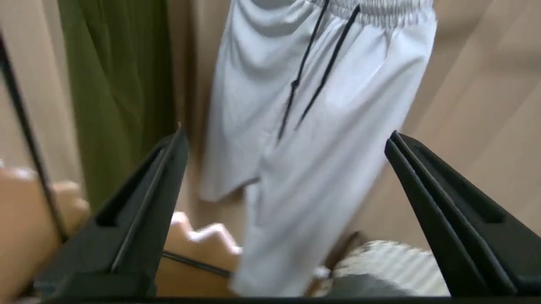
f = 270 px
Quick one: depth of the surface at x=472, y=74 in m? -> 0.662
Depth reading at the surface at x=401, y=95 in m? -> 0.351
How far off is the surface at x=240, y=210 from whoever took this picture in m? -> 1.060
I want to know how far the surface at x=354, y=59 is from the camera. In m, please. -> 0.382
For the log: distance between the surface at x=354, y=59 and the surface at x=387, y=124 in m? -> 0.101
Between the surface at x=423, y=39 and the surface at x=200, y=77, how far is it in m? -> 0.547
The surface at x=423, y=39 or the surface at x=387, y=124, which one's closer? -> surface at x=423, y=39
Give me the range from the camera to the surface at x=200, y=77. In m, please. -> 0.724
